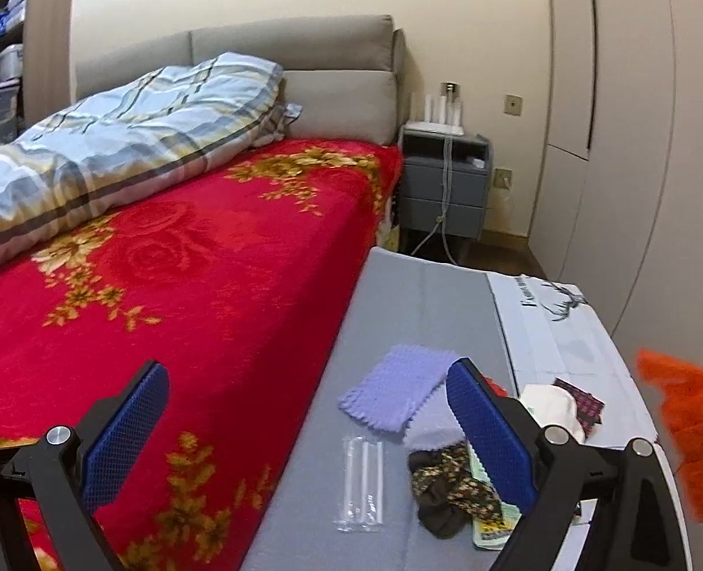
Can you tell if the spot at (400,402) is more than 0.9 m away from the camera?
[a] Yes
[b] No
[b]
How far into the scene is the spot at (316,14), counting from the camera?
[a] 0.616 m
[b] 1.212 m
[b]
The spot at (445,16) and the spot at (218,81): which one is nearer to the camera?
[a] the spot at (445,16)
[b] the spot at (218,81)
[b]
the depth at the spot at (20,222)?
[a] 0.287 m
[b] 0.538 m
[a]
